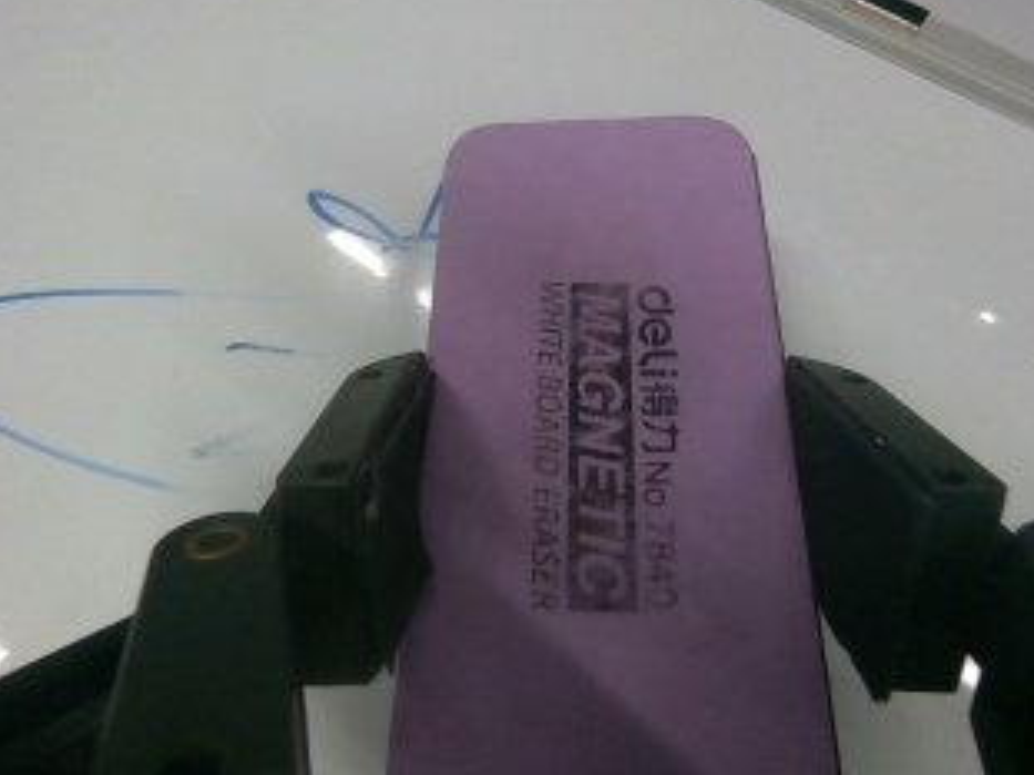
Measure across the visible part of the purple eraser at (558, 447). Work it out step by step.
True span ~ 4.2 cm
Edges: (430, 447), (789, 447)
Span in the image = 789 - 430 = 359 px
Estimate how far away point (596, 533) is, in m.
0.08
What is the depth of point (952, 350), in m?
0.14
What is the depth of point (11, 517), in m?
0.12
